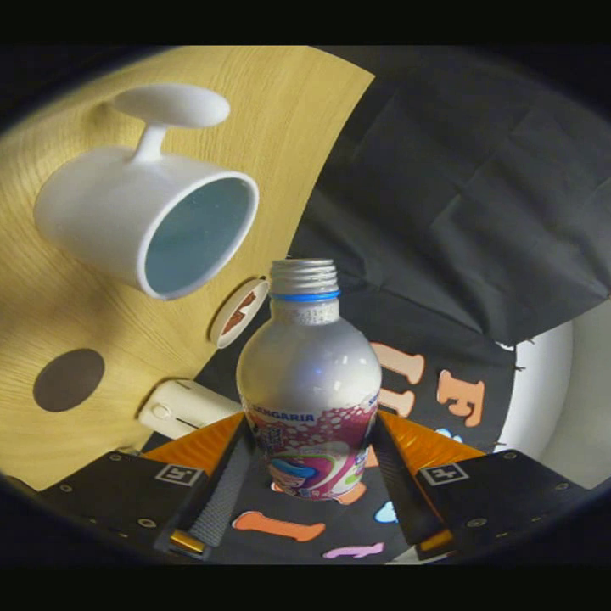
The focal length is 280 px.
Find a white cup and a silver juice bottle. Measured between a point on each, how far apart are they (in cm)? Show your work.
White cup: pixel (146, 210), depth ≈ 7.5 cm
Silver juice bottle: pixel (308, 361), depth ≈ 10.2 cm
Offset in the image plane ≈ 8.0 cm
Depth offset = 10.2 − 7.5 = 2.7 cm
Total distance = √(offset in the image plane² + depth offset²) = √(8.0² + 2.7²) = 8.4 cm
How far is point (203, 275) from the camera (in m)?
0.130
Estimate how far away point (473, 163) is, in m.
0.492
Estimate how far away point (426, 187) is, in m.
0.610
